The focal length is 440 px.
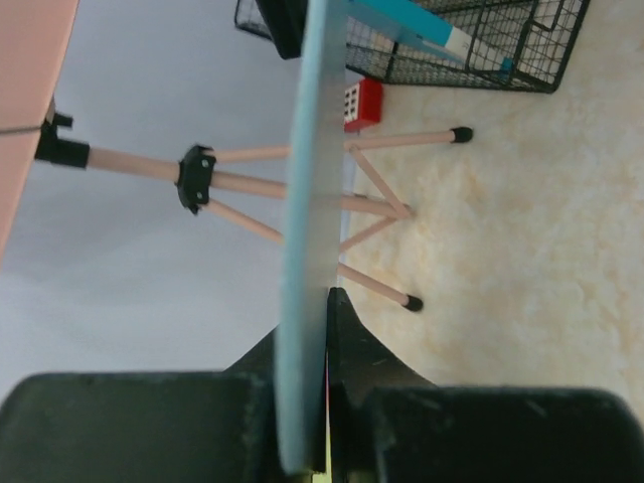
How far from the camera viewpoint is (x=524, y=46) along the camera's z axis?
0.464 meters

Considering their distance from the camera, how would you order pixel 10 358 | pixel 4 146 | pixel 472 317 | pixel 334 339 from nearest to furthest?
pixel 334 339, pixel 4 146, pixel 472 317, pixel 10 358

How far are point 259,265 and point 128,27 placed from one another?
379mm

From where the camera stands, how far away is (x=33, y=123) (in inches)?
10.57

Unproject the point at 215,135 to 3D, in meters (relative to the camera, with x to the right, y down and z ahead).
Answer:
(-0.161, -0.161, 0.657)

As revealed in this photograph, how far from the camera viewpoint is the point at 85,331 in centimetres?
58.0

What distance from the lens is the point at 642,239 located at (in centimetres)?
34.9

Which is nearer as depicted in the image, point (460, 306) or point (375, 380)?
point (375, 380)

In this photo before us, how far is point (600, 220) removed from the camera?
380mm

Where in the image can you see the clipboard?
[309,191]

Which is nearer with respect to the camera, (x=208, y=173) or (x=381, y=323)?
(x=208, y=173)

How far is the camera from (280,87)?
69.8 cm

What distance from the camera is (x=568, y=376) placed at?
1.272ft

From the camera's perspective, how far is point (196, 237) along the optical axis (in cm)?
64.3

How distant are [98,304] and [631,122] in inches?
25.03

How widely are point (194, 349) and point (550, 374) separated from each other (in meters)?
0.475

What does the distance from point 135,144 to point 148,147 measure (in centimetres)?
1.8

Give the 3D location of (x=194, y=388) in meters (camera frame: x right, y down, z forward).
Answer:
(-0.010, 0.011, 0.033)
